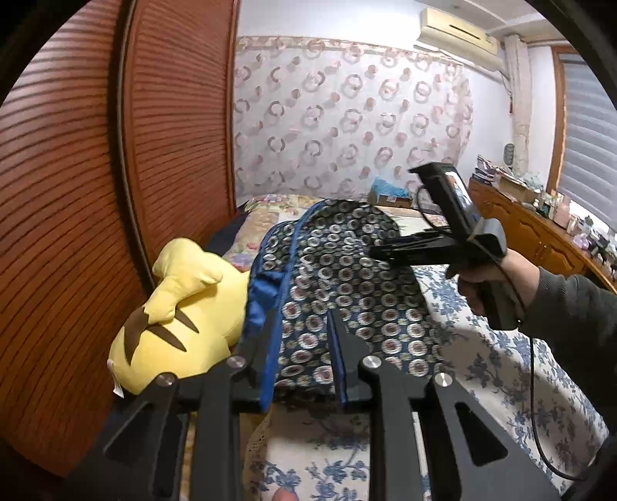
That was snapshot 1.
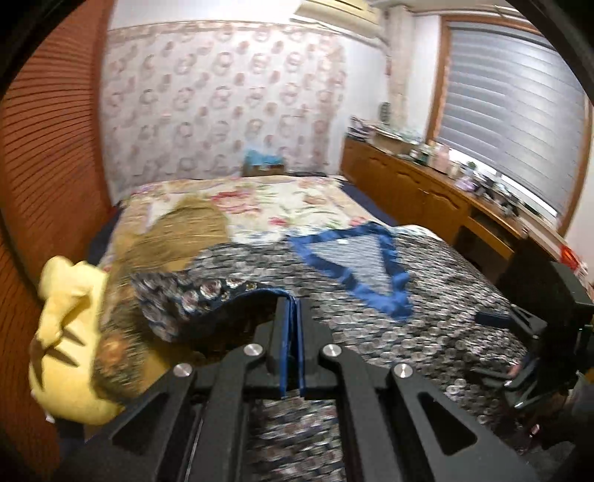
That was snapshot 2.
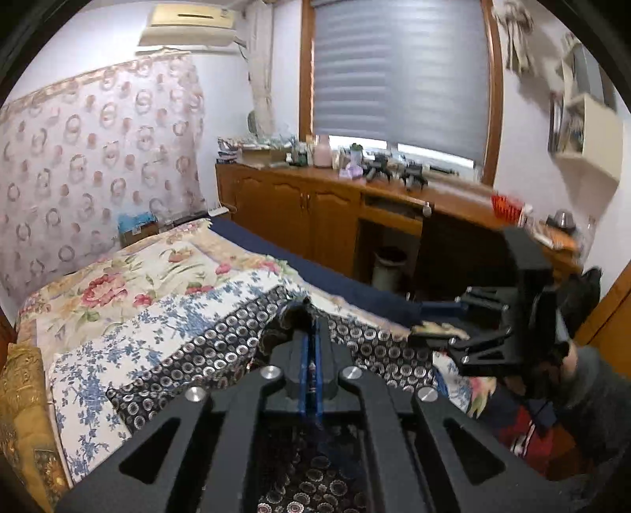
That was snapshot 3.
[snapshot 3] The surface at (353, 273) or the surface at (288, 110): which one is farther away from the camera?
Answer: the surface at (288, 110)
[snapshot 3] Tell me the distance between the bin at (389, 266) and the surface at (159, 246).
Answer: 141.4 centimeters
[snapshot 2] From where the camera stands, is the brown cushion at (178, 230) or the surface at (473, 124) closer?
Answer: the brown cushion at (178, 230)
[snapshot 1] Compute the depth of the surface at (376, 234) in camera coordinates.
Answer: 32.7 centimeters
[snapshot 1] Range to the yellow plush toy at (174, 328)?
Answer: 35.0 centimeters
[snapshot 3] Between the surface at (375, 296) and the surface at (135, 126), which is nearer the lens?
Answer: the surface at (375, 296)
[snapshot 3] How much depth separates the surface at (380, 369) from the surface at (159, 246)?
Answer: 84.2 centimeters
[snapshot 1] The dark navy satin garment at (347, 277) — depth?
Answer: 25.8 centimeters
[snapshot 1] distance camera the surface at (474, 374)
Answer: 20.4 centimeters
